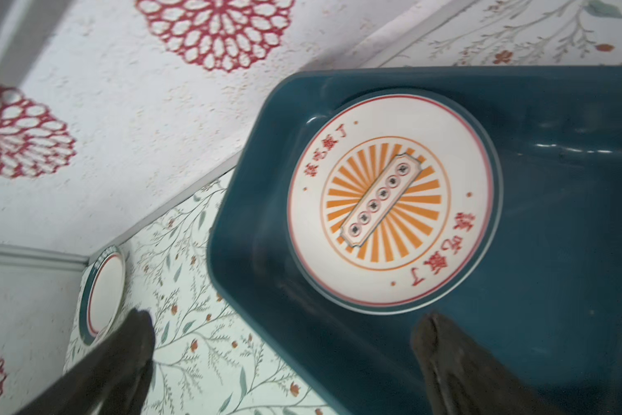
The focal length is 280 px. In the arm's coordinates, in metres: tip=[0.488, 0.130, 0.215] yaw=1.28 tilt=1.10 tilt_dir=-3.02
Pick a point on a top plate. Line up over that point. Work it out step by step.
Top plate: at (394, 207)
Going straight down, the gripper lands at: (431, 328)
Gap right in the picture ≈ 0.001 m
Gap up in the picture ≈ 0.084 m
Picture right, in the arm's axes = (cos(yaw), sin(yaw)) = (cos(1.28), sin(1.28)) = (0.287, 0.958)
Picture up, in the arm's axes = (-sin(yaw), cos(yaw)) = (-0.958, 0.287)
Move = gap right × picture right + gap up × picture up = 0.001 × (0.287, 0.958) + 0.084 × (-0.958, 0.287) = (-0.080, 0.025) m
Goal = tip + move = (0.488, 0.130) + (-0.080, 0.025) = (0.408, 0.155) m
Length of the move = √((-0.080)² + 0.025²) = 0.084 m
Already lined up (within 0.02 m)? 0.084 ≥ 0.02, so no
